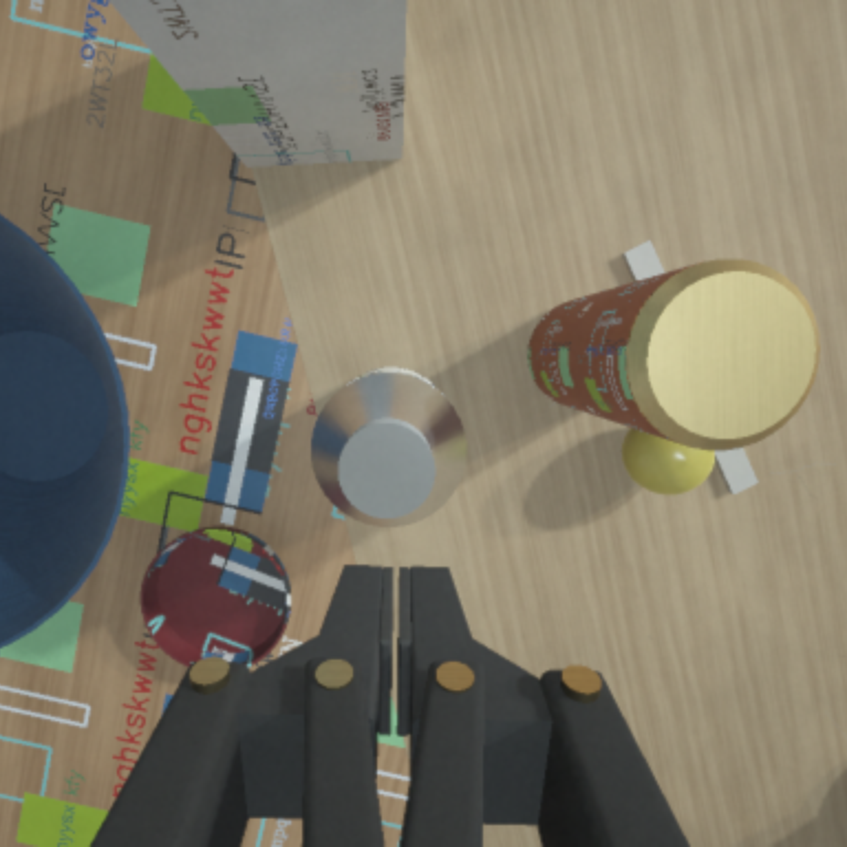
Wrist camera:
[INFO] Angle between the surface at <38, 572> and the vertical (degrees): 29
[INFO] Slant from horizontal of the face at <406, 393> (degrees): 56
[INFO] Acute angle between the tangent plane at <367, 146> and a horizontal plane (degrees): 90
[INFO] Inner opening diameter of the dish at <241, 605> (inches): 2.8
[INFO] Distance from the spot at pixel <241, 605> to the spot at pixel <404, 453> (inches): 6.8
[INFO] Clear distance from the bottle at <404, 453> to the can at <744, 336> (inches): 1.7
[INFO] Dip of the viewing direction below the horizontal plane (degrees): 82
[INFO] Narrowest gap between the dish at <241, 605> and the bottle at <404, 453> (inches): 2.3
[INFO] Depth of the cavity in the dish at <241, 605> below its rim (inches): 0.5
